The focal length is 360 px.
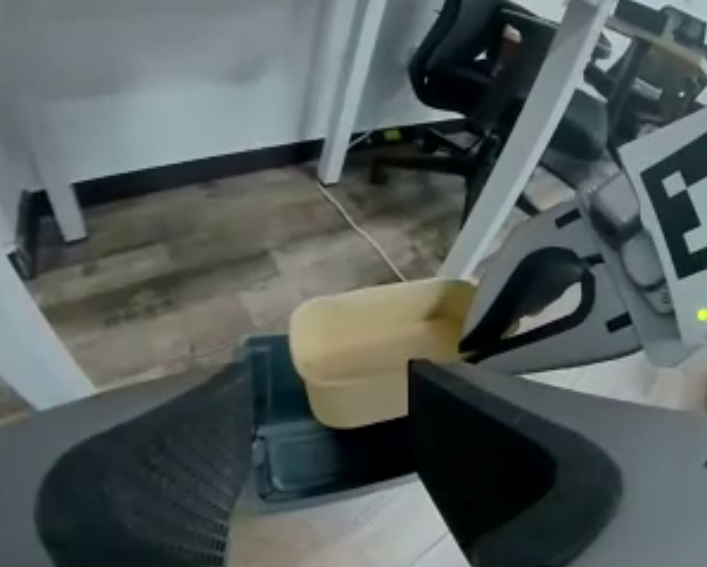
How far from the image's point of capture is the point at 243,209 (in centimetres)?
94.7

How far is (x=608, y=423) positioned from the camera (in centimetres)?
5.8

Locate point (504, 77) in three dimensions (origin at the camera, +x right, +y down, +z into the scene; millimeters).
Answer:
(384, -489, 750)

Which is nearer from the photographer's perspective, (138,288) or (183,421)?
(183,421)

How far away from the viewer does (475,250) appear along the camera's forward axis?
73.7cm

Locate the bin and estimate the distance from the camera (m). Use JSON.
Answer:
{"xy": [278, 428], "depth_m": 0.589}

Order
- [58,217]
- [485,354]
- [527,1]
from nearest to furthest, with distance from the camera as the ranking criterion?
[485,354] < [58,217] < [527,1]

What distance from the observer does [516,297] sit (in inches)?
9.12

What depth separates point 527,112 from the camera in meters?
0.52

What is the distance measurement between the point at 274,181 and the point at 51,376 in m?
0.86

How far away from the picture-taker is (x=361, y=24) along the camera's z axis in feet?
2.37

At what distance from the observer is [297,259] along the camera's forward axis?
0.89m

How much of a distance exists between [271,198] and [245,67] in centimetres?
37.9

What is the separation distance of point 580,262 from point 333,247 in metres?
0.78

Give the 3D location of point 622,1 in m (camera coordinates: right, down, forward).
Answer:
(1.046, -0.967, 0.887)

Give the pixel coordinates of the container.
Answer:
[373,347]

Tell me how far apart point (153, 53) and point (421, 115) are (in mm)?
1048

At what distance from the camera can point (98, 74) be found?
1.913 feet

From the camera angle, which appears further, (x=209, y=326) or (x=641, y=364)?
(x=641, y=364)
